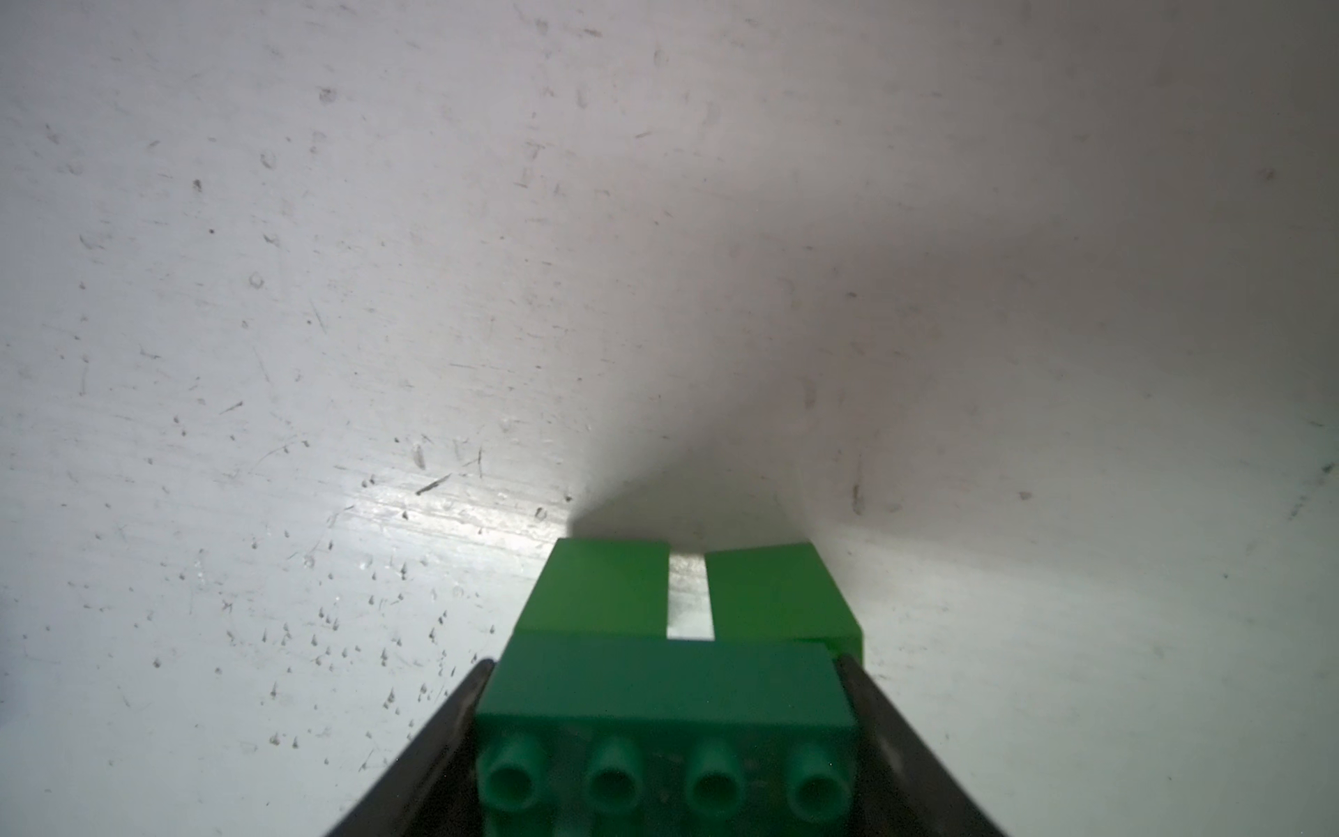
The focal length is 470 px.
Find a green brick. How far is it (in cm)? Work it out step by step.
Pixel: (639, 736)
Opposite edges: (478, 735), (856, 735)
Span in the image = 856 − 478 = 378 px
Real span ≈ 5.8 cm
Depth = focal length × real span ÷ span in the image = 470 × 5.8 ÷ 378 = 7.2 cm
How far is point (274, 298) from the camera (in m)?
0.122
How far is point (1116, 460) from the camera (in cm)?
13.0
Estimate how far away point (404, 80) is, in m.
0.112
